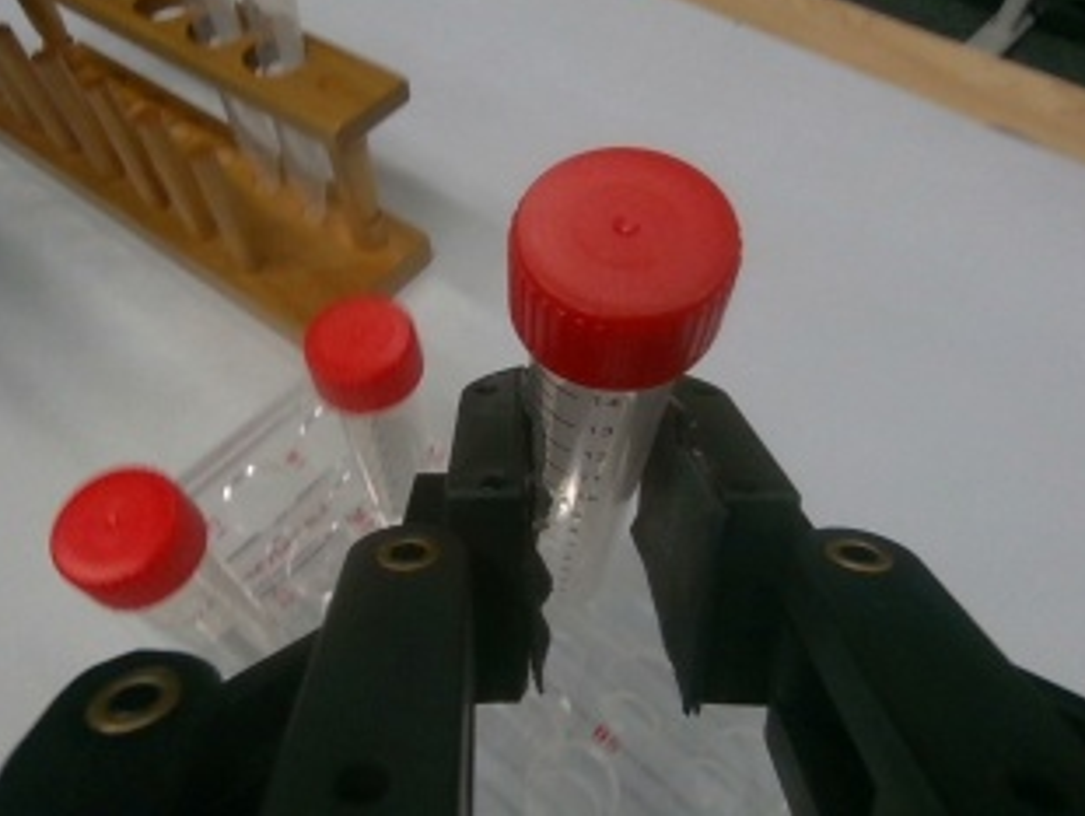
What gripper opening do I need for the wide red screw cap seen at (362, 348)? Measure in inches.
The wide red screw cap seen at (362, 348) has a width of 0.8 inches.
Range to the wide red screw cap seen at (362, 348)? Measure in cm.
Looking through the camera, the wide red screw cap seen at (362, 348) is about 13.6 centimetres away.
